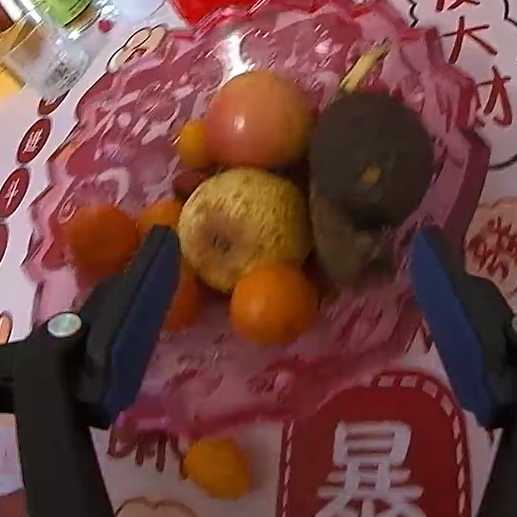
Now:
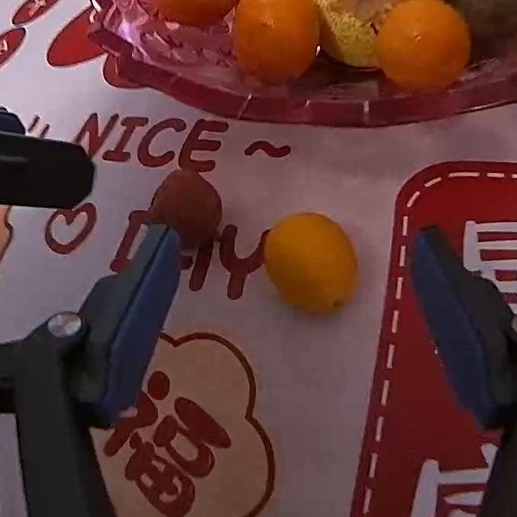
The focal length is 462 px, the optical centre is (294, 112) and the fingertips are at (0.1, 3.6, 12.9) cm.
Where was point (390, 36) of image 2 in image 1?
[238, 310]
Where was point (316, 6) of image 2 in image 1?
[189, 262]
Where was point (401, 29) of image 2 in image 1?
[246, 303]
